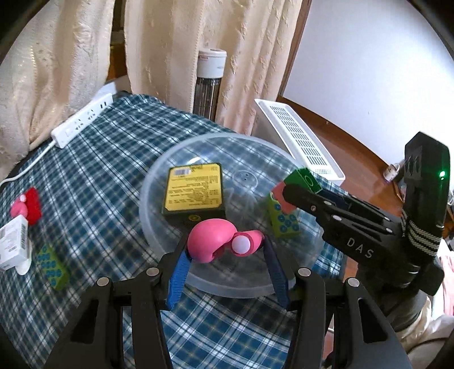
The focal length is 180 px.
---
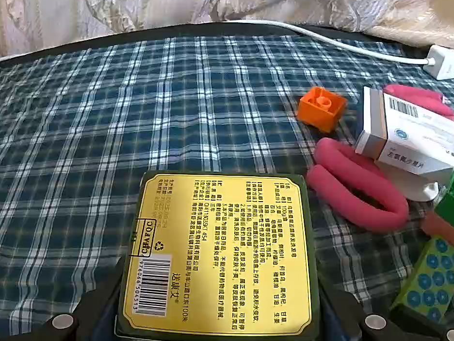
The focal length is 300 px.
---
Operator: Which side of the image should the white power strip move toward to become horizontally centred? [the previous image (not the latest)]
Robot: Right
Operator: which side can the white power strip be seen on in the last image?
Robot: Right
